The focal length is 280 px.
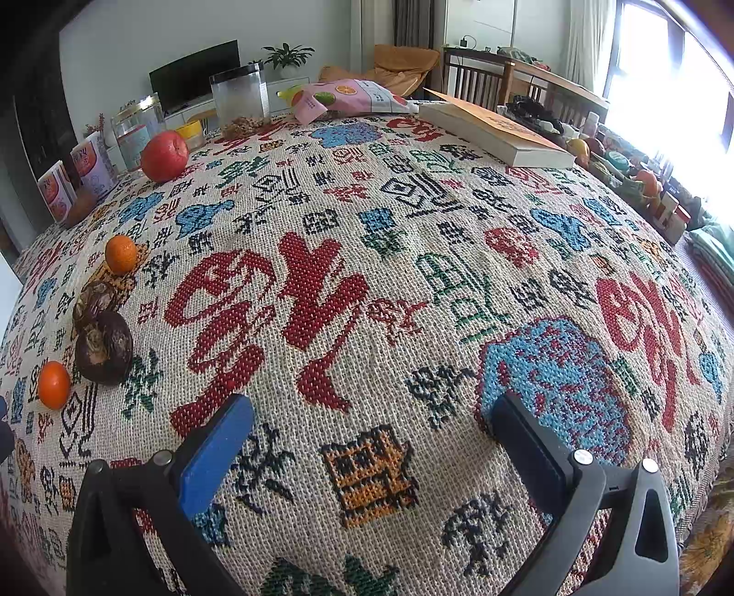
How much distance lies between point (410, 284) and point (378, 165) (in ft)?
0.51

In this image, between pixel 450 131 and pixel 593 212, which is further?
pixel 450 131

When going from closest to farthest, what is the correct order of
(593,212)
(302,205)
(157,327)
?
(157,327) < (302,205) < (593,212)

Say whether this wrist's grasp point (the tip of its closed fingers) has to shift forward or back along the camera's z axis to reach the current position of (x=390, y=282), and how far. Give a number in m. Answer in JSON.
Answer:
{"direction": "forward", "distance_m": 0.020}

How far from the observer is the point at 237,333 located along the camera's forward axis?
5.17 inches

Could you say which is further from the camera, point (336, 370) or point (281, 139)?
point (281, 139)

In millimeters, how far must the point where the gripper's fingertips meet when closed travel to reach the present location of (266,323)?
63

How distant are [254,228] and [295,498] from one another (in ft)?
0.54

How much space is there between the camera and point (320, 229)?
0.18m

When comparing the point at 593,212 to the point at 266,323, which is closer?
the point at 266,323

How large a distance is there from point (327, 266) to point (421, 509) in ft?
0.43

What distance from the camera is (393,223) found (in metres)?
0.18

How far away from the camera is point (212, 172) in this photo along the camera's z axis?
25.7 cm

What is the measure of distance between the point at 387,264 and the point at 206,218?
159 millimetres

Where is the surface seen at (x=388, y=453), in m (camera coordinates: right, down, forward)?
(0.007, 0.053, 0.099)

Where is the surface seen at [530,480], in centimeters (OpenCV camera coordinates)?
(5.2, 5.4, 7.0)

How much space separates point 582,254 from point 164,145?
17.22 inches

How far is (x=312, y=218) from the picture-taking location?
0.603 feet

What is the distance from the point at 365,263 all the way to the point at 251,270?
6.9cm

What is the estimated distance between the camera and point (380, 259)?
0.529 feet

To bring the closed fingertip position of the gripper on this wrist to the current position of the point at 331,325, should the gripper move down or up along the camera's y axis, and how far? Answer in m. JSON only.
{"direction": "up", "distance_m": 0.032}

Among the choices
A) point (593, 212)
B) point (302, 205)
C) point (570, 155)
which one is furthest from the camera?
point (570, 155)

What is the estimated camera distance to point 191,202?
213mm

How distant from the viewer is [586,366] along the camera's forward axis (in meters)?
0.12

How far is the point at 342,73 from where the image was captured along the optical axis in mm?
1412

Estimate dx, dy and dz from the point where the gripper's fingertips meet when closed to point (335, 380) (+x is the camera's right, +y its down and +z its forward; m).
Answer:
(-0.016, -0.009, -0.012)

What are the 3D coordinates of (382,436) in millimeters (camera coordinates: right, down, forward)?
(4, 47, 104)
